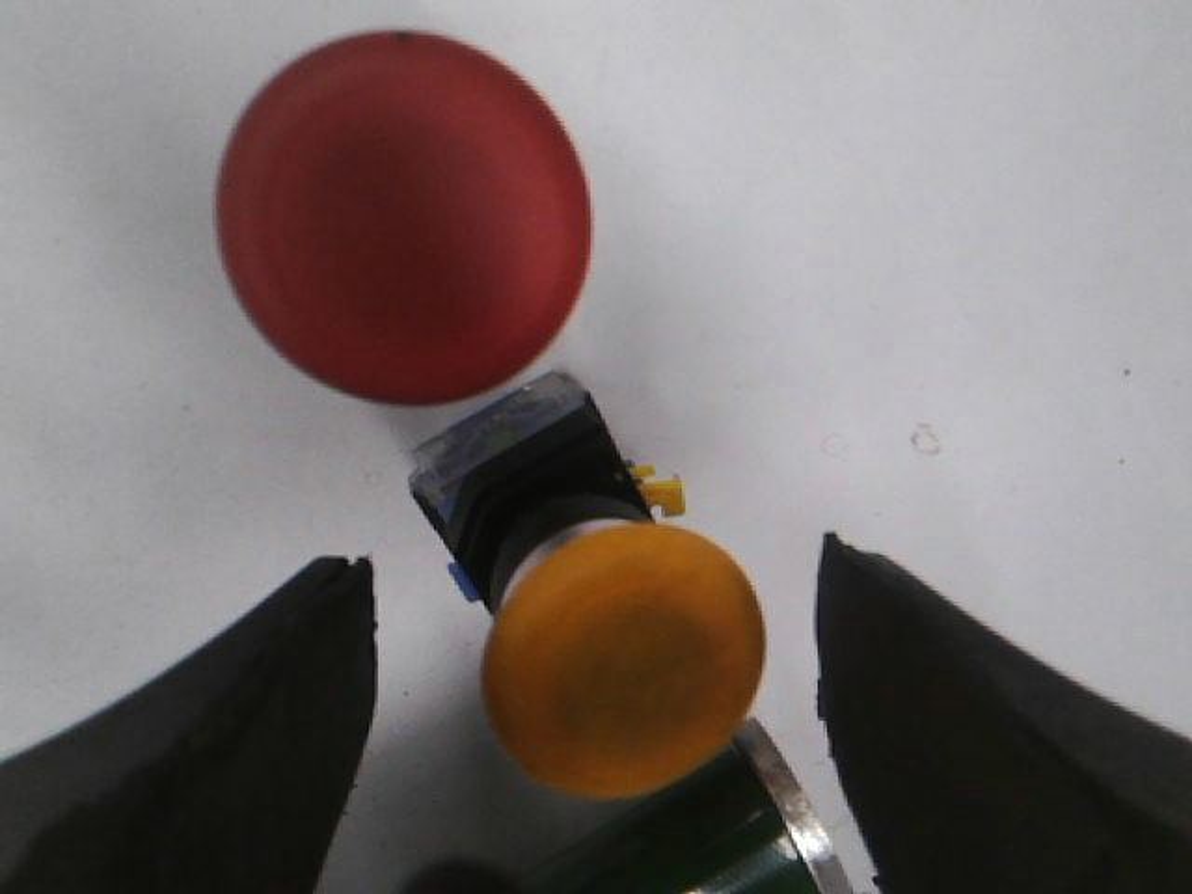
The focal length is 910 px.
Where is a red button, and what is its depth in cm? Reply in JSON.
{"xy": [403, 213], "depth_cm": 9.2}
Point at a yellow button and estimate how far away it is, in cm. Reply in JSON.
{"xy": [626, 647], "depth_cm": 11.5}
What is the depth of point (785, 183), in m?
0.184
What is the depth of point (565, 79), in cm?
16.7
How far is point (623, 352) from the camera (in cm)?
18.5
